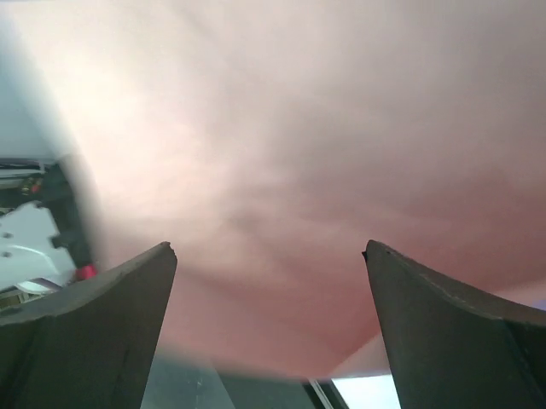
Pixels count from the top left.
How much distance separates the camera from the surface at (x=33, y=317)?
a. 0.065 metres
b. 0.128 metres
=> a. 0.065 metres
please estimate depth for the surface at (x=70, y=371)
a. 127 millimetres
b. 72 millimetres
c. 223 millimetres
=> b. 72 millimetres
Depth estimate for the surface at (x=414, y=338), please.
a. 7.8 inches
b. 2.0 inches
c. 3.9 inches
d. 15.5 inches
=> c. 3.9 inches
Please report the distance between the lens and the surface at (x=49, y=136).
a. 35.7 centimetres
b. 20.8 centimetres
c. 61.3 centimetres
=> c. 61.3 centimetres
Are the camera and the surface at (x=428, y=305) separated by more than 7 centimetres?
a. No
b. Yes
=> b. Yes
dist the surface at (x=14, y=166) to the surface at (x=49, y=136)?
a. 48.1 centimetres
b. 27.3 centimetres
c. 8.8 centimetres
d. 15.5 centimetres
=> c. 8.8 centimetres
